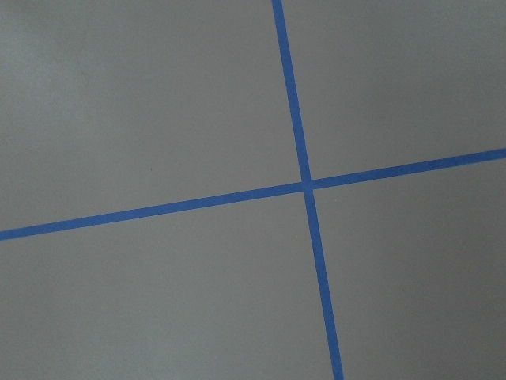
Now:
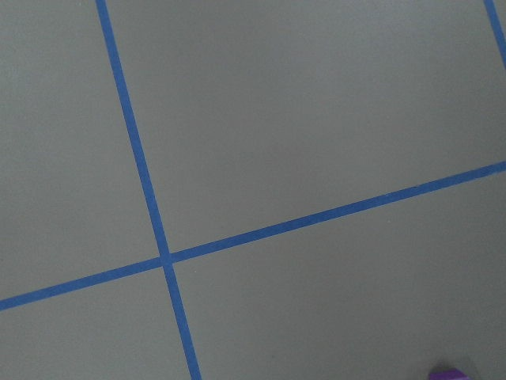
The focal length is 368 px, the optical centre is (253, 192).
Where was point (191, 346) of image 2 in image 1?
[324, 270]
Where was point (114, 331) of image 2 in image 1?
[252, 247]
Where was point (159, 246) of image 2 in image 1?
[302, 172]
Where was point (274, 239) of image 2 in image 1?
[418, 176]
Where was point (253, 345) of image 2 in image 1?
[385, 277]
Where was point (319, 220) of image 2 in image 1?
[466, 162]
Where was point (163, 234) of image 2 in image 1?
[306, 160]
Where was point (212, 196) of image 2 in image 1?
[359, 128]
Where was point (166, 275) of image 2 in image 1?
[306, 199]
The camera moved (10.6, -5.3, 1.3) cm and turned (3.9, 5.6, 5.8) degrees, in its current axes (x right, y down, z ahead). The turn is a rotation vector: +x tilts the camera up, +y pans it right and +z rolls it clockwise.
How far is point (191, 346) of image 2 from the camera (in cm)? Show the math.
Same point in image 1: (324, 270)
Lens distortion: small
Corrected for the turn = (324, 270) rotated by (-3.9, -5.6, -5.8) degrees = (297, 289)
Parallax in x = 297 − 191 = 106 px
Pixels from centre = 297 − 253 = 44 px
Depth = (focal length × move right − pixels from centre × move ahead) ÷ parallax = (368 × 10.6 − 44 × 1.3) ÷ 106 = (3900.8 − 57.2) ÷ 106 = 3843.6 ÷ 106 = 36.3 cm
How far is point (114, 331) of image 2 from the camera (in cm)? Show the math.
Same point in image 1: (252, 247)
Lens distortion: small
Corrected for the turn = (252, 247) rotated by (-3.9, -5.6, -5.8) degrees = (223, 275)
Parallax in x = 223 − 114 = 109 px
Pixels from centre = 223 − 253 = -30 px
Depth = (focal length × move right − pixels from centre × move ahead) ÷ parallax = (368 × 10.6 − (-30) × 1.3) ÷ 109 = (3900.8 − (-39)) ÷ 109 = 3939.8 ÷ 109 = 36.1 cm
